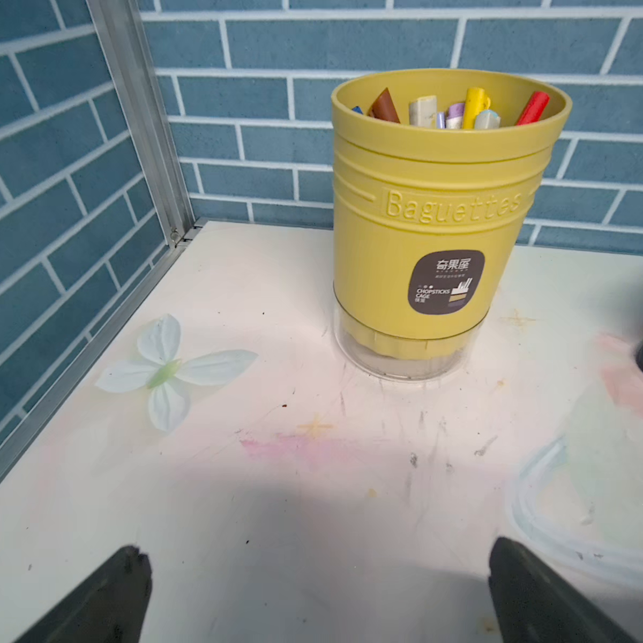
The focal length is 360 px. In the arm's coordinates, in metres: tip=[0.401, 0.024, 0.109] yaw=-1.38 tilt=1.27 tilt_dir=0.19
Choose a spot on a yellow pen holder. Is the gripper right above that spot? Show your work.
Yellow pen holder: pixel (432, 191)
Going straight down, the gripper lands at: (319, 629)
Offset right in the picture ≈ 0.052 m
Offset up in the picture ≈ 0.132 m
Picture right, in the arm's axes = (cos(yaw), sin(yaw)) = (cos(-1.38), sin(-1.38)) = (0.190, -0.982)
Picture up, in the arm's axes = (-sin(yaw), cos(yaw)) = (0.982, 0.190)
Move = offset right × picture right + offset up × picture up = 0.052 × (0.190, -0.982) + 0.132 × (0.982, 0.190) = (0.140, -0.026) m
Goal = tip + move = (0.401, 0.024) + (0.140, -0.026) = (0.541, -0.002) m
Length of the move = √(0.140² + (-0.026)²) = 0.142 m
Lined up (within 0.02 m)? 0.142 ≥ 0.02, so no
